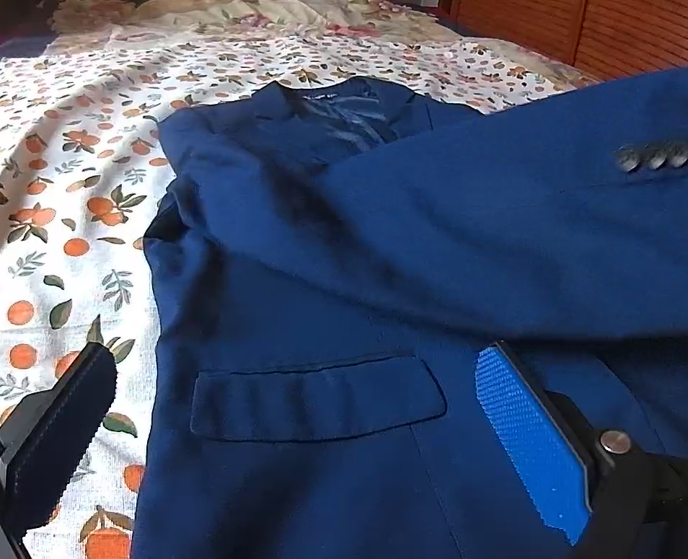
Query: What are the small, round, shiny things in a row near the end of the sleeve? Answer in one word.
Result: Buttons
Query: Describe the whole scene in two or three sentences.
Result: A navy garment with a flap pocket lies on a bed or similar surface covered in white fabric printed with oranges and leaves. One sleeve is folded across the front, and two gripper fingers reach in from the lower left and right. Reddish-brown wooden panelling shows in the top right corner.
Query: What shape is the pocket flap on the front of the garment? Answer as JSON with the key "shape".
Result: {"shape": "rectangular"}
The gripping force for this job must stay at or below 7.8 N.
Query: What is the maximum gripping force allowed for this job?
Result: The maximum gripping force allowed is 7.8 N.
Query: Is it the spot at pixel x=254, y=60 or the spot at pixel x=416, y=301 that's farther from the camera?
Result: The spot at pixel x=254, y=60, I'd say.
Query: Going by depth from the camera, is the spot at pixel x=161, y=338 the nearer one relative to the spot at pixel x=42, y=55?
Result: Yep.
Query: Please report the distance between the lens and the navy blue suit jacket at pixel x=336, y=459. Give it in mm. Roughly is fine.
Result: Close to 202 mm.
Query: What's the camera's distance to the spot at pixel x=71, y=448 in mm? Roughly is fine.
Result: Estimated at 77 mm.
